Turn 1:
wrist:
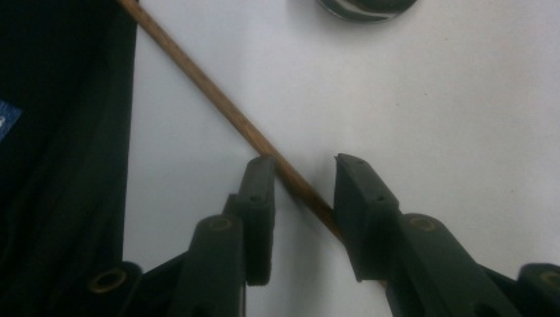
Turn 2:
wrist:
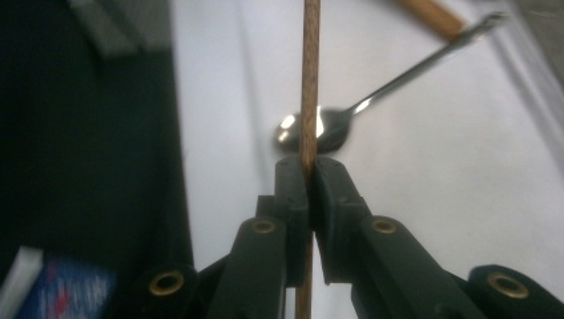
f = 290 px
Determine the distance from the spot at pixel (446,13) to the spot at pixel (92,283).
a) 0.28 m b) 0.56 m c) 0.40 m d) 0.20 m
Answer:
a
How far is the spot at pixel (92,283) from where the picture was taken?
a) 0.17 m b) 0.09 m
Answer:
a
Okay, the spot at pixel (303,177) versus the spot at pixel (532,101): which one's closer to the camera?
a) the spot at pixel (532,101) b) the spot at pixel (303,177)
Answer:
b
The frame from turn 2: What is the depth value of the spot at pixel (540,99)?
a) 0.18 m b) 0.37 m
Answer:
a
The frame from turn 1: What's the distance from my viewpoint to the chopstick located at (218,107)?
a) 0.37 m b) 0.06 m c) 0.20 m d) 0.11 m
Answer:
d
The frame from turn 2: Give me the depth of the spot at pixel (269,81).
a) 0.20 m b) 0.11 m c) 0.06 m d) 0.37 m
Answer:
a
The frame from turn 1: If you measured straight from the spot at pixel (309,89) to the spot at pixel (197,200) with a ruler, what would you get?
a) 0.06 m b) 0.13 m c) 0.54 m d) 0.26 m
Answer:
a
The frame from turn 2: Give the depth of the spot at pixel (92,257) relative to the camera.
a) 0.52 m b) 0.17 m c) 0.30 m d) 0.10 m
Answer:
b
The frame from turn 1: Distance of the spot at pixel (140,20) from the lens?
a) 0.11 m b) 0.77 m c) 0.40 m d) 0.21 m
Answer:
a
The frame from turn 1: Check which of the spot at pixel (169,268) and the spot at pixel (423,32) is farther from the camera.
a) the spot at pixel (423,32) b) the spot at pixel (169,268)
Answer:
a
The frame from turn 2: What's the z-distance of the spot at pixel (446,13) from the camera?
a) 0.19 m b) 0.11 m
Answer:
a
